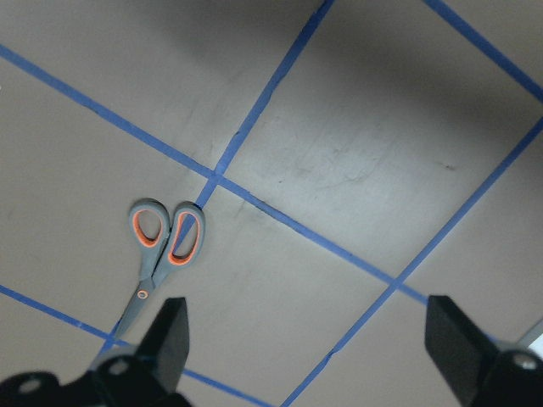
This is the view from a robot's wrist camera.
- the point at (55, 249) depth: 0.437 m
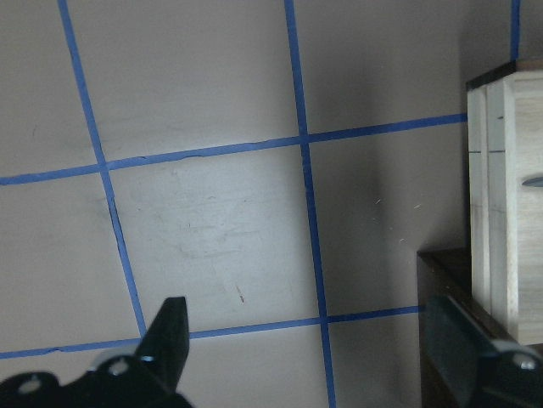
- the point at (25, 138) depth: 0.457 m
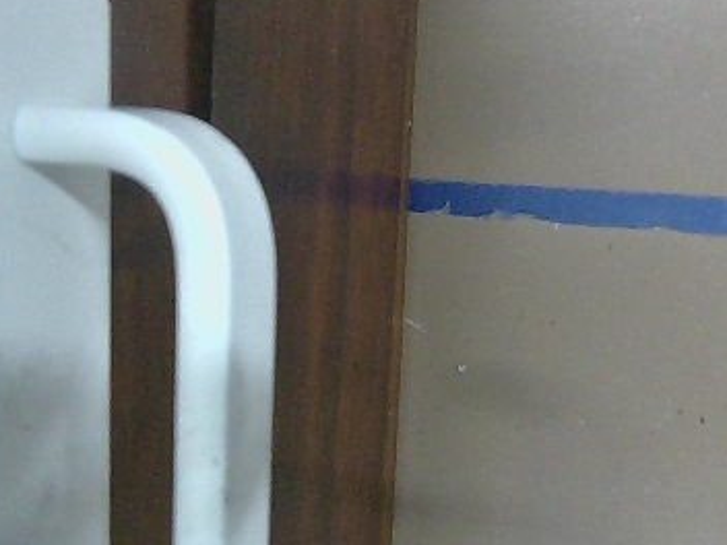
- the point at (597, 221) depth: 0.257 m
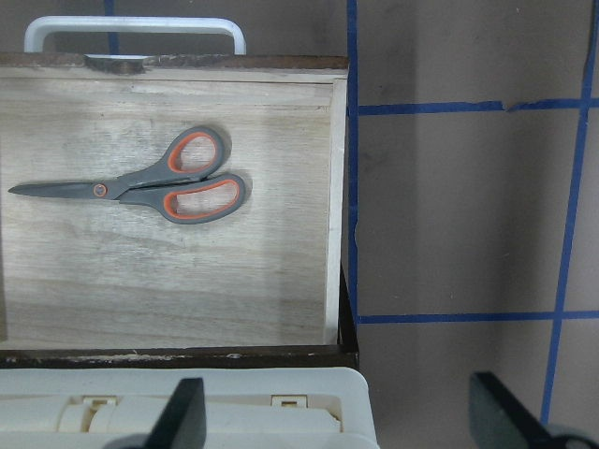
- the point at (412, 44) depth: 0.433 m
